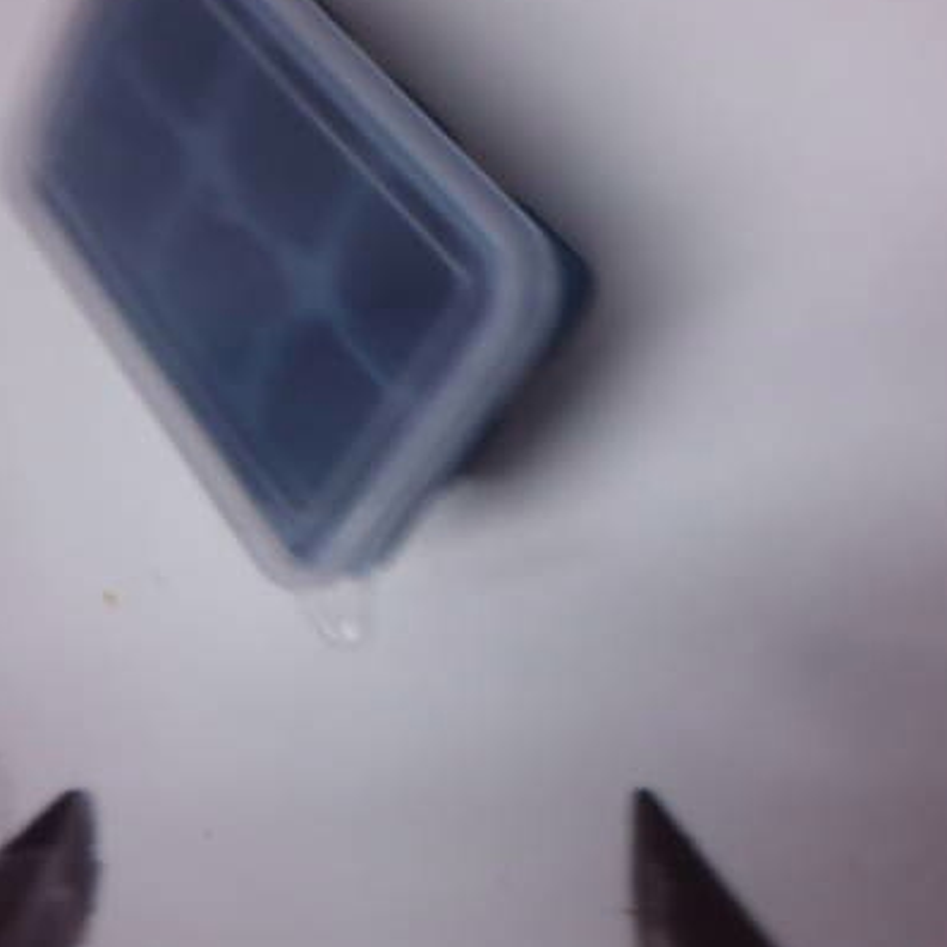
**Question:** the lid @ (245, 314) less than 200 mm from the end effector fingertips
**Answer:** Yep

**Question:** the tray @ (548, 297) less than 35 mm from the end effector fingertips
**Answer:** Nope

